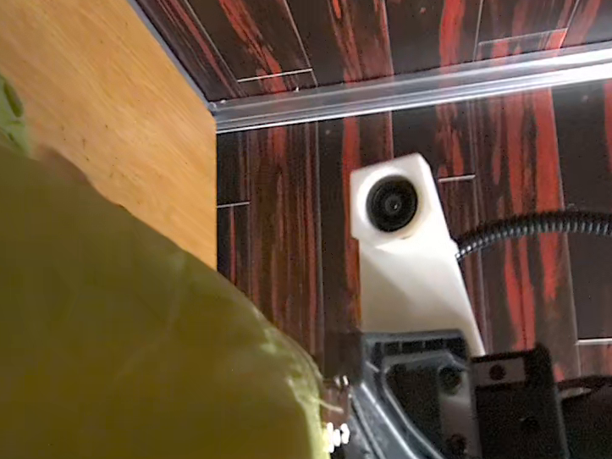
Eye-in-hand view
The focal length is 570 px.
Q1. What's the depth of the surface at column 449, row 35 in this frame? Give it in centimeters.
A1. 78.0

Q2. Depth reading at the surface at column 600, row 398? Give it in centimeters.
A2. 24.9

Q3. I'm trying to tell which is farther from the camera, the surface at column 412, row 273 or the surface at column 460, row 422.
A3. surface at column 412, row 273

